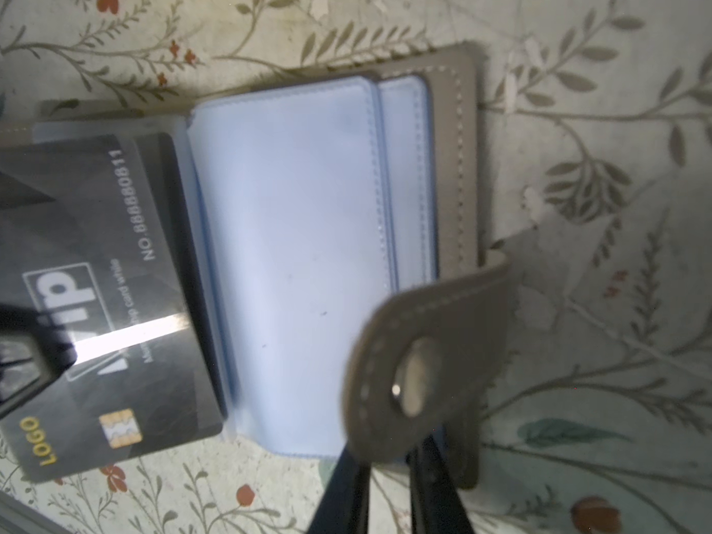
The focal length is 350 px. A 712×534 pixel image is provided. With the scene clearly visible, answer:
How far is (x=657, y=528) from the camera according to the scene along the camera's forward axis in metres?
0.078

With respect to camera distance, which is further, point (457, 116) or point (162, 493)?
point (162, 493)

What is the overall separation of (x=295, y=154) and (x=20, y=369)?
87 millimetres

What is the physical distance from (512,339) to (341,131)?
2.47 inches

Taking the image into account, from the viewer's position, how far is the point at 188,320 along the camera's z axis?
105mm

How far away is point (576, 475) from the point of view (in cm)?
8.4

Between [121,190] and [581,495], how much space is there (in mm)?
137

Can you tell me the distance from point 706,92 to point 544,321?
53 millimetres

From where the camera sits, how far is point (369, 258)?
0.085 m

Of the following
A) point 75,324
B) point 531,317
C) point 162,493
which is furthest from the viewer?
point 162,493

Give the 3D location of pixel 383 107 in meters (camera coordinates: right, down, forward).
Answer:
(0.006, -0.033, 0.075)

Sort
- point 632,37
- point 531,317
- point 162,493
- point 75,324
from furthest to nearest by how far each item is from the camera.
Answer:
point 162,493
point 75,324
point 531,317
point 632,37

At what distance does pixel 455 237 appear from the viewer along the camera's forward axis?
8.0 centimetres

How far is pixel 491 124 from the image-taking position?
75mm

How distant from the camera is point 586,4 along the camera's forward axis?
0.062 m

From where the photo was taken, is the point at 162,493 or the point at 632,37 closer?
the point at 632,37

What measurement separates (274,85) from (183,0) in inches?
1.50

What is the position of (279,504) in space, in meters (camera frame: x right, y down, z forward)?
(-0.027, 0.081, 0.133)

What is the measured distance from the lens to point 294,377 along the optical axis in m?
0.102

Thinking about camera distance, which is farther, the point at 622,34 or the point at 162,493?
the point at 162,493

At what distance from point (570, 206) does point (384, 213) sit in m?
0.042

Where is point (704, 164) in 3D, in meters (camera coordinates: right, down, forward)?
(0.068, -0.019, 0.060)

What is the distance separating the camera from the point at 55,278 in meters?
0.097
